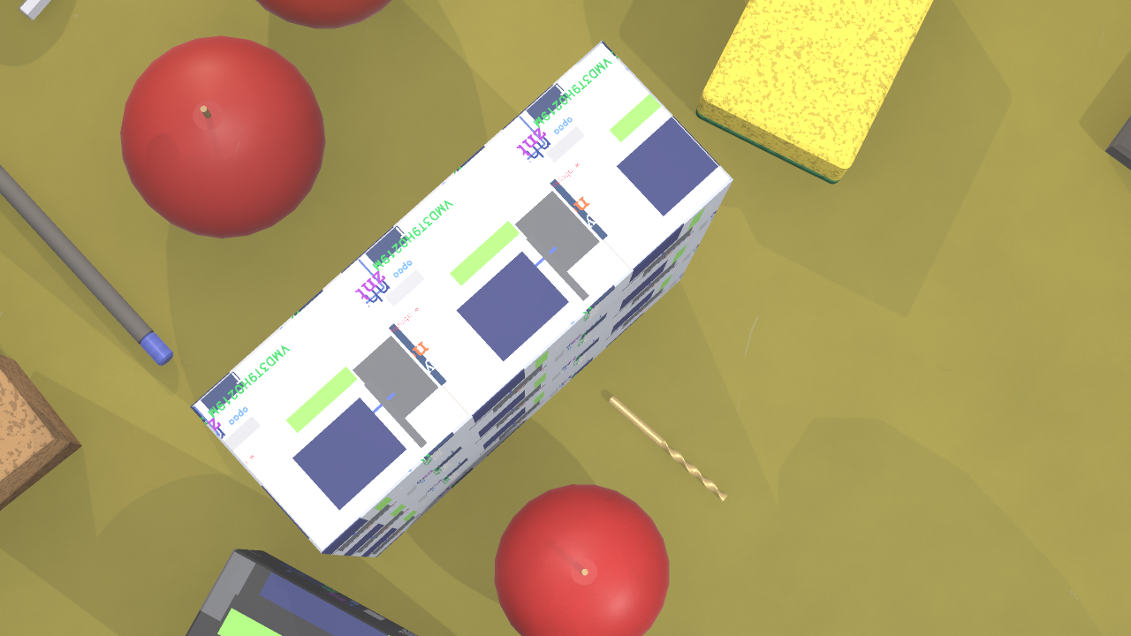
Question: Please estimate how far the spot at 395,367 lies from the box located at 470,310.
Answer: Roughly 2.9 centimeters in a straight line.

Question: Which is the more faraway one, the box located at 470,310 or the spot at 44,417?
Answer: The spot at 44,417 sits farther back.

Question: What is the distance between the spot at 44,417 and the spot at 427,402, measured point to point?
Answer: I get 23.9 centimeters.

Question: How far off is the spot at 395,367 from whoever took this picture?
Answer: Looks like 57.9 centimeters.

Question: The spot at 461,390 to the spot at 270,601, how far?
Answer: Best guess: 16.5 centimeters.

